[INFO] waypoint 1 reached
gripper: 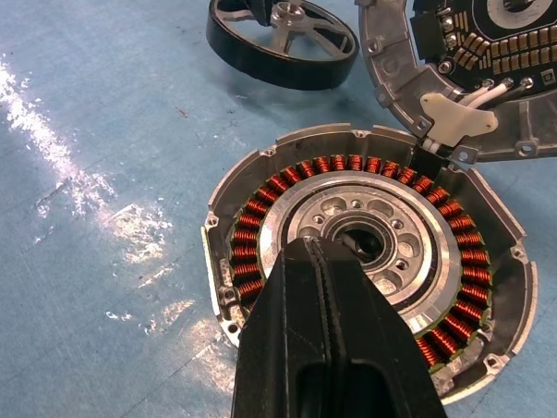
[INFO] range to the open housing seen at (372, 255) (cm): 12.2
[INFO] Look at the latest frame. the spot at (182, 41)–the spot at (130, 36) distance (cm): 3.7
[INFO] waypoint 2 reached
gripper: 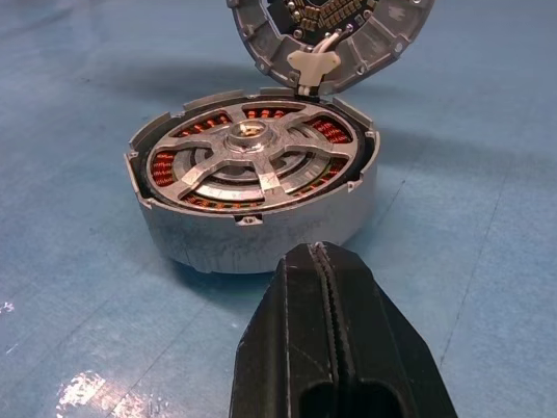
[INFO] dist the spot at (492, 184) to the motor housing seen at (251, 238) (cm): 12.2
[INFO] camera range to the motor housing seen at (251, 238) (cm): 13.5
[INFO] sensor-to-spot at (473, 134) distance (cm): 22.5
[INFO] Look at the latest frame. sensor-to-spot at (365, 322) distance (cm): 6.9
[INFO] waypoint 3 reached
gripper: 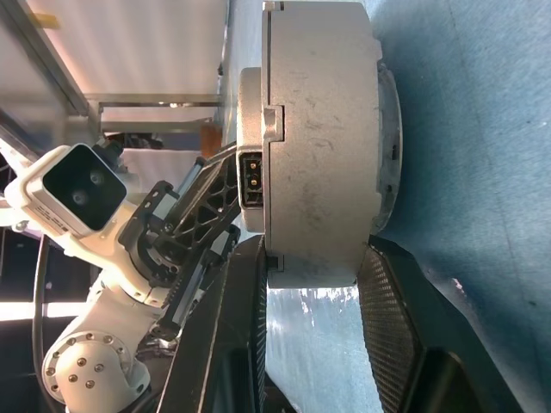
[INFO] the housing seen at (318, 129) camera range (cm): 7.6
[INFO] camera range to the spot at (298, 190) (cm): 7.7
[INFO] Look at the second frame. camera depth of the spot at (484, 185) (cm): 19.0
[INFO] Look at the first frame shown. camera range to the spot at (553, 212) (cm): 16.6
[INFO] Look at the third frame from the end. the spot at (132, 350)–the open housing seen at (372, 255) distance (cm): 8.8
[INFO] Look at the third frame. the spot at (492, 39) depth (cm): 7.8
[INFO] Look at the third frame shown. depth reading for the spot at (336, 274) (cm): 8.9
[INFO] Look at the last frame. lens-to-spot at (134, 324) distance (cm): 23.1
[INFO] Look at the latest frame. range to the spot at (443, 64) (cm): 9.3
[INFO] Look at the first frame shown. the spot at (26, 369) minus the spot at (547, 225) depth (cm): -4.1
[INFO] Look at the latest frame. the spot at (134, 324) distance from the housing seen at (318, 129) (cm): 21.0
